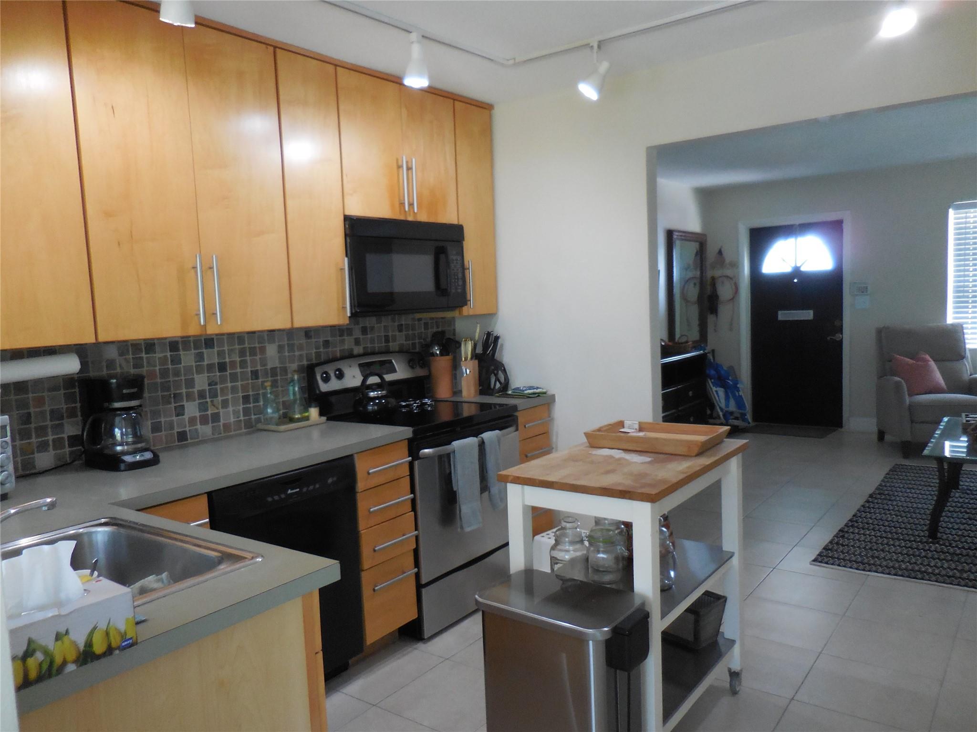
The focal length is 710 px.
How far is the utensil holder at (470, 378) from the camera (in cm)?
372.9
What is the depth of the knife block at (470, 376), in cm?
372.9
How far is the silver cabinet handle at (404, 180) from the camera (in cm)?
327.0
